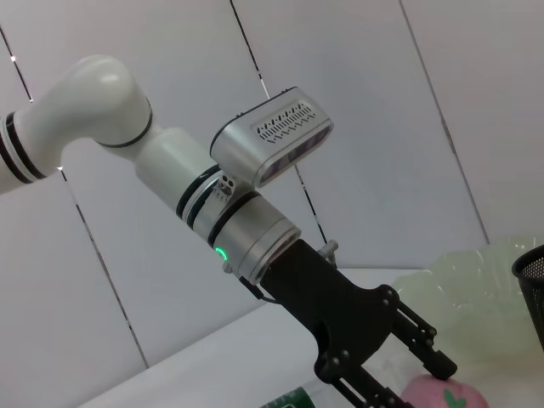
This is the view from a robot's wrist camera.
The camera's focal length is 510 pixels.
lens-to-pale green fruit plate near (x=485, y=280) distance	0.592 m
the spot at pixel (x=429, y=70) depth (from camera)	0.663 m
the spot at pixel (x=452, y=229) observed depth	0.740 m
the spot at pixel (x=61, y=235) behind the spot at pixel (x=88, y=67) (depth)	0.468 m
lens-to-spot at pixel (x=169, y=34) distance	0.957 m
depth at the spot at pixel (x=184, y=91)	0.963 m
